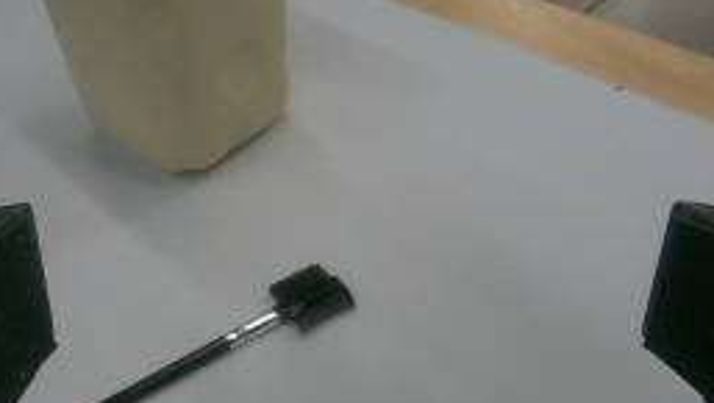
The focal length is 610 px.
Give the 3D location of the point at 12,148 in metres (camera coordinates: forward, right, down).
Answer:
(0.283, -0.168, -0.026)

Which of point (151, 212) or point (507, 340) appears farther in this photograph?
point (151, 212)

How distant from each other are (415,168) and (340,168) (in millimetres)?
35

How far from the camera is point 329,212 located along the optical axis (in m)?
0.262

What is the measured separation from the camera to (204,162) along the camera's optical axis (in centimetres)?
26.8

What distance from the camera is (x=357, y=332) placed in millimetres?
220

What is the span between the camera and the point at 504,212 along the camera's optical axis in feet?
0.874

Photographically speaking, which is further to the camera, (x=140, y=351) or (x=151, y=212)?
(x=151, y=212)

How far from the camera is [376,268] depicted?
9.49 inches

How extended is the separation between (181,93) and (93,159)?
0.243 ft

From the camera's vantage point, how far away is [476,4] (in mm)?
438

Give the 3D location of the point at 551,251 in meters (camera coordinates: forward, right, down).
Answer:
(0.251, 0.078, 0.021)

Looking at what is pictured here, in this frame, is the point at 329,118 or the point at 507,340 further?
the point at 329,118

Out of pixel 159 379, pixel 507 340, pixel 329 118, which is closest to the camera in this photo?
pixel 159 379

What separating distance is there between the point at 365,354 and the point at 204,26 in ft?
0.441

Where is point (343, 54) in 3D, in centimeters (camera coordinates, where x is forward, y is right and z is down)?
(35.2, -0.9, -8.4)

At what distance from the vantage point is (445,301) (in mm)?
232

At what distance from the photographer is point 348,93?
0.325m

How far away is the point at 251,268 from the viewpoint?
9.37 inches

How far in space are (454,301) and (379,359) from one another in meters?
0.039

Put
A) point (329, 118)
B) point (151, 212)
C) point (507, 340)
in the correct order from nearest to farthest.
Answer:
point (507, 340) < point (151, 212) < point (329, 118)

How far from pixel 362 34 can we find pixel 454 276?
0.605ft

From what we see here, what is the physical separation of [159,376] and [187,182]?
10.0 centimetres
